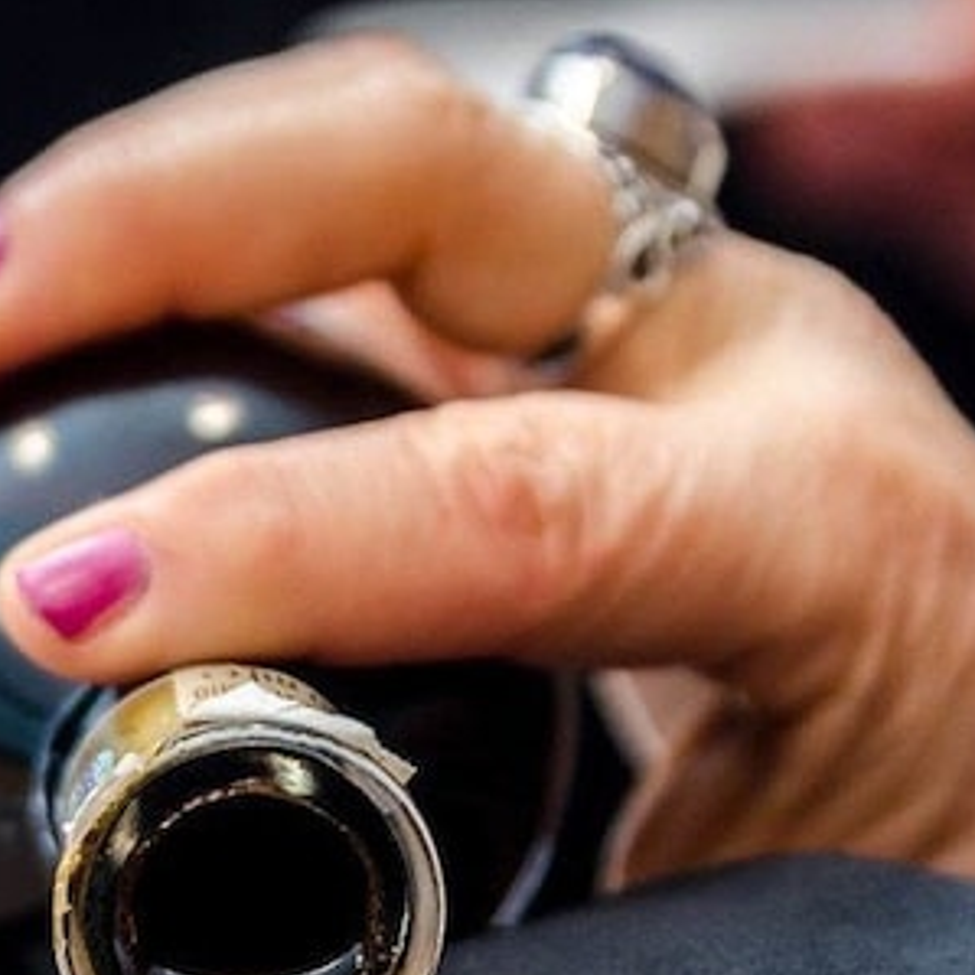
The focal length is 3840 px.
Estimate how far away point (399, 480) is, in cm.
36.4
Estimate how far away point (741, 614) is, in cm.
39.1
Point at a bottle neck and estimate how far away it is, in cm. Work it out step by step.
Pixel: (236, 855)
Edges: (53, 823), (445, 895)
Span in the image = √((445 − 53)² + (895 − 823)²) = 399 px
True span ≈ 3.3 cm
Distance = focal length × true span ÷ span in the image = 3840 × 3.3 ÷ 399 = 31.8 cm
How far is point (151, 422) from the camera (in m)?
0.381
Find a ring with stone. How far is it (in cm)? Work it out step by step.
Pixel: (634, 151)
Edges: (585, 34), (679, 255)
Span in the image = √((679 − 585)² + (255 − 34)²) = 240 px
True span ≈ 2.7 cm
Distance = focal length × true span ÷ span in the image = 3840 × 2.7 ÷ 240 = 43.2 cm
